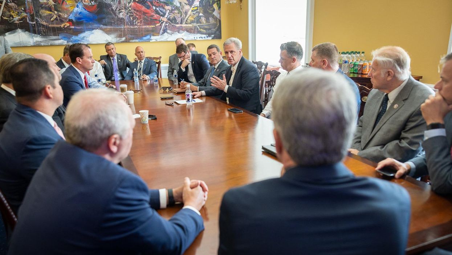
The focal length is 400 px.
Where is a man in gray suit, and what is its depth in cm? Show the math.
Pixel: (391, 109)
Edges: (386, 157), (398, 47)
Apparent size = √((398 − 386)² + (157 − 47)²) = 111 px
Actual size ≈ 62.5 cm
Depth = focal length × actual size / apparent size = 400 × 62.5 / 111 = 225.2 cm
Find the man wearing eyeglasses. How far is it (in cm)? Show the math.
Pixel: (191, 64)
Edges: (179, 44), (200, 80)
Apparent size = √((200 − 179)² + (80 − 44)²) = 42 px
Actual size ≈ 49.4 cm
Depth = focal length × actual size / apparent size = 400 × 49.4 / 42 = 470.5 cm
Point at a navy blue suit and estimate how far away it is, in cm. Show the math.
Pixel: (241, 87)
Edges: (240, 59), (246, 109)
Apparent size = √((246 − 240)² + (109 − 59)²) = 50 px
Actual size ≈ 45.4 cm
Depth = focal length × actual size / apparent size = 400 × 45.4 / 50 = 363.2 cm
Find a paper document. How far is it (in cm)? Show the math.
Pixel: (185, 102)
Edges: (174, 102), (202, 100)
Apparent size = √((202 − 174)² + (102 − 100)²) = 28 px
Actual size ≈ 23.4 cm
Depth = focal length × actual size / apparent size = 400 × 23.4 / 28 = 334.3 cm
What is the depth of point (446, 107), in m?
1.841
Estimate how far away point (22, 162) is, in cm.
186.2
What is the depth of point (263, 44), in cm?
621.4
